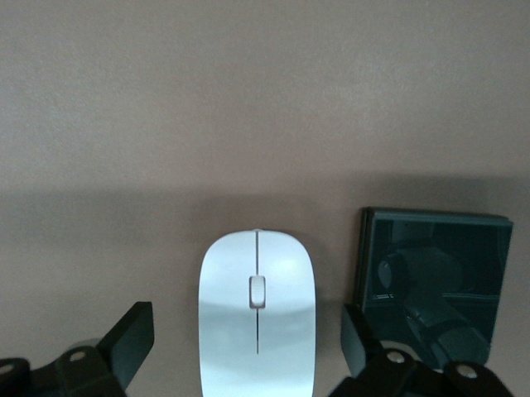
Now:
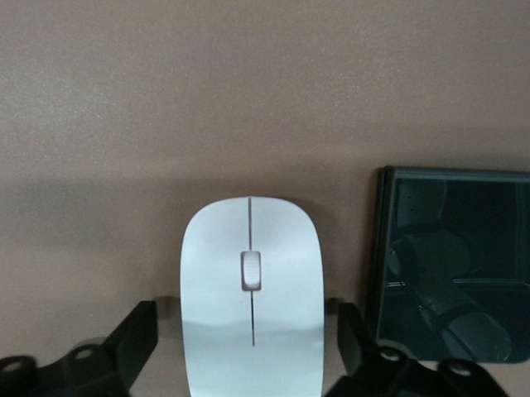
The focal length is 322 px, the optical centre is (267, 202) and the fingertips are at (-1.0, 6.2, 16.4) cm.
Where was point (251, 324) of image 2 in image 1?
[256, 336]
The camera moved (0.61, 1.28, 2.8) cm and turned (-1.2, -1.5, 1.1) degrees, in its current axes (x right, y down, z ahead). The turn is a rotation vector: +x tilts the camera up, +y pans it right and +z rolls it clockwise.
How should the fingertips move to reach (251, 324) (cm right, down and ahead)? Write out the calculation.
In image 1: (256, 336)
Lens distortion: small
Without the rotation = (256, 336) rotated by (1.2, 1.5, -1.1) degrees = (267, 328)
Parallax in x = 267 − 251 = 16 px
Pixels from centre = 267 − 267 = 0 px
Depth = (focal length × move right − pixels from centre × move ahead) / parallax = (322 × 0.61 − 0 × 2.8) / 16 = (196.42 − 0) / 16 = 196.42 / 16 = 12.3 cm
Right of the camera = (x − centre x) × depth / focal length = (251 − 267) × 12.3 / 322 = -0.6 cm
Down from the camera = (y − centre y) × depth / focal length = (324 − 202) × 12.3 / 322 = 4.7 cm
From the fingertips = (right, down, depth) − fingertips = (-0.6, 4.7, 12.3) − (-1.0, 6.2, 16.4) = (0.4, -1.5, -4.1) cm
Would the fingertips close on that exact spot? no
